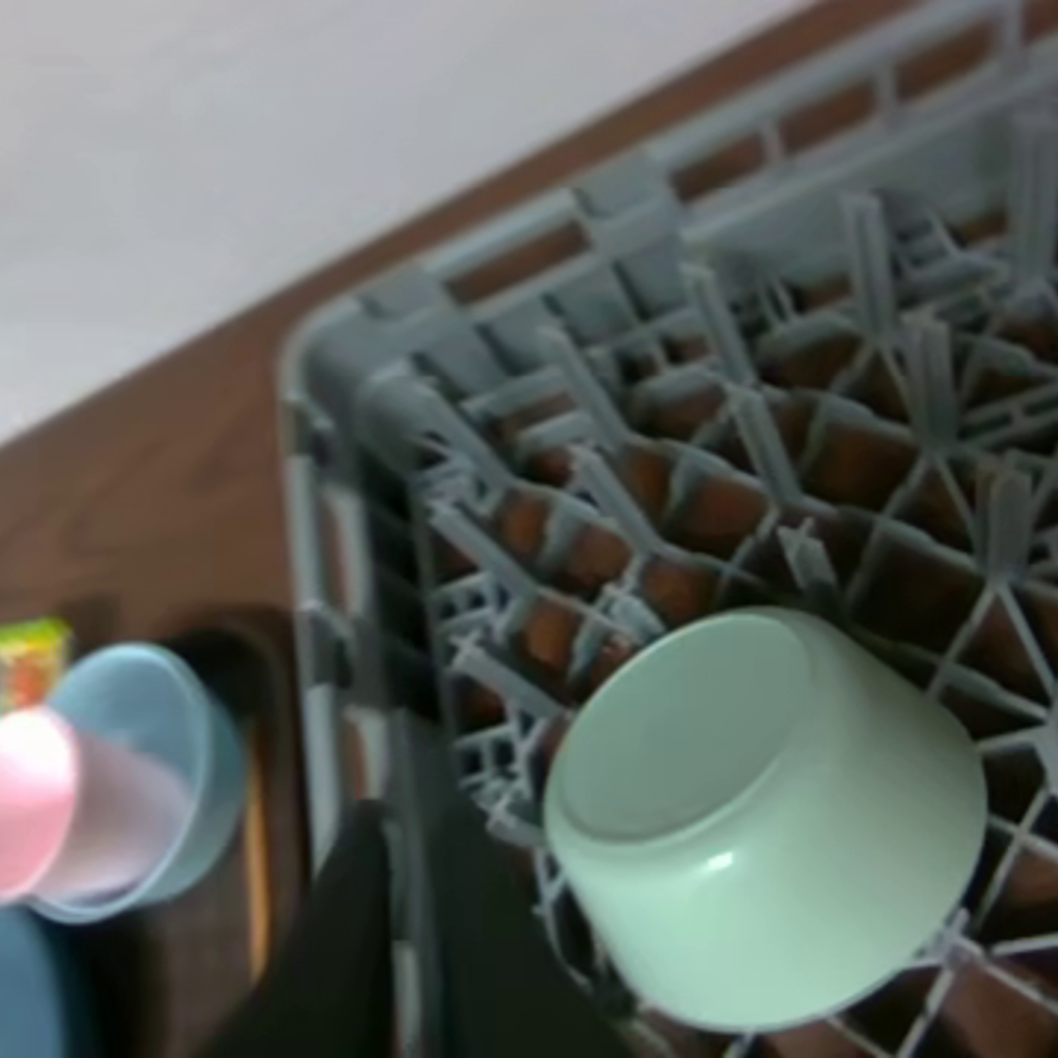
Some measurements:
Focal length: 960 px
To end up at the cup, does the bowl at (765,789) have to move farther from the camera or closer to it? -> farther
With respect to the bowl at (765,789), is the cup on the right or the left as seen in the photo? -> left
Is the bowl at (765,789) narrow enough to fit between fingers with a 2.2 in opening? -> no
